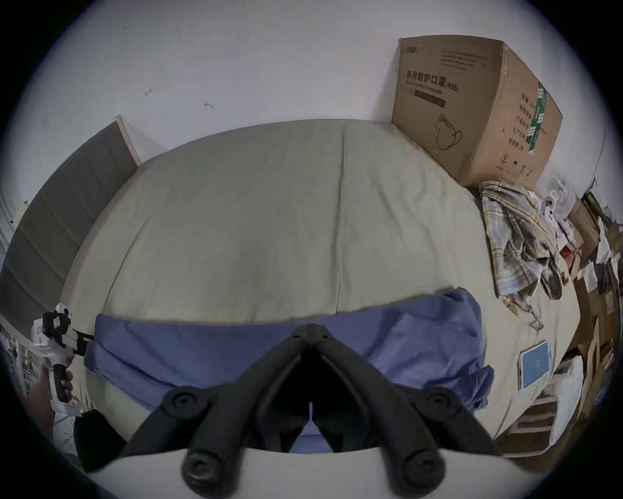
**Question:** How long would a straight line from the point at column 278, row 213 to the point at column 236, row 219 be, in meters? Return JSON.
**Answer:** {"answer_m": 0.084}

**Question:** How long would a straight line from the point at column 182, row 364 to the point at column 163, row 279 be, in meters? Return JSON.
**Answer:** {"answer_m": 0.161}

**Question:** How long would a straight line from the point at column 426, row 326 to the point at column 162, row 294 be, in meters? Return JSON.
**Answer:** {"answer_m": 0.412}

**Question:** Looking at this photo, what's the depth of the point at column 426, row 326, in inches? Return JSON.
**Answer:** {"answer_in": 7.8}

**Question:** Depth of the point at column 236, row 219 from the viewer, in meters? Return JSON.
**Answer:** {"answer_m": 0.341}

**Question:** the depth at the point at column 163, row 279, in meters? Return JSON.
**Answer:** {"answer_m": 0.262}

